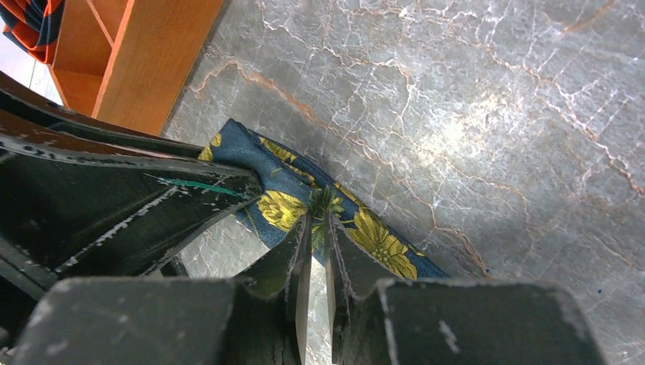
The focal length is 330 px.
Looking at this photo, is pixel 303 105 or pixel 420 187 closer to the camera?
pixel 420 187

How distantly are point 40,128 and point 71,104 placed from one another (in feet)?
0.595

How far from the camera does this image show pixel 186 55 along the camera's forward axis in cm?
21.9

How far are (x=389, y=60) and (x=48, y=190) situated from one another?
0.450 ft

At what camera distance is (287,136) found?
0.596ft

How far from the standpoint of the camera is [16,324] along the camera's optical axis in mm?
107

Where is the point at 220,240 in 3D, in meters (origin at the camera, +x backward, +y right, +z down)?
(-0.227, -0.070, 0.039)

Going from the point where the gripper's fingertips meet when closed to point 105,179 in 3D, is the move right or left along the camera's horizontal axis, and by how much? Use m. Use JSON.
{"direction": "left", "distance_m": 0.075}

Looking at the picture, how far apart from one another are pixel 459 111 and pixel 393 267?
68 millimetres

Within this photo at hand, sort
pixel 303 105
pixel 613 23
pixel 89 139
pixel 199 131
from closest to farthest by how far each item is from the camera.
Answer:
pixel 613 23 → pixel 89 139 → pixel 303 105 → pixel 199 131

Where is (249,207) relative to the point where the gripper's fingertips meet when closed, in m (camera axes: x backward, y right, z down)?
(-0.005, -0.032, -0.005)

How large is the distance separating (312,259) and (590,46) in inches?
5.62

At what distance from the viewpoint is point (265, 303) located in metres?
0.043

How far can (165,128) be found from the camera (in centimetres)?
25.8

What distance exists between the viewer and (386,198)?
149 mm

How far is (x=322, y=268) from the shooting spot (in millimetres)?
174

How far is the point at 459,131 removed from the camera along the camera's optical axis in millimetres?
128

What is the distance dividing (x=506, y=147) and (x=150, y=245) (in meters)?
0.144

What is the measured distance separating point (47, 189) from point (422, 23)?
150 mm

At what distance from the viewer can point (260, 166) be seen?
146 mm

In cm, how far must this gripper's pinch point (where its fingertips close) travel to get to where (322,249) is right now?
1.5

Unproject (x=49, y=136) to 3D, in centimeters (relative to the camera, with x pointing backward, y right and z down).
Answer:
(-10.4, -8.7, -1.5)

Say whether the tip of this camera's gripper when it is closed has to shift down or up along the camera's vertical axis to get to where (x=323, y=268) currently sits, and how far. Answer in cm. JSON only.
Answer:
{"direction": "down", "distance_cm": 2.8}

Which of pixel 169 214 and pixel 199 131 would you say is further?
pixel 199 131

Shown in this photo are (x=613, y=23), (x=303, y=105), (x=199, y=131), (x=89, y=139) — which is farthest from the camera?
(x=199, y=131)

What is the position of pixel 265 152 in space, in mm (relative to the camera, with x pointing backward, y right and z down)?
(-145, -24, -14)

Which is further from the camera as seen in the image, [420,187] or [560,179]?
[420,187]
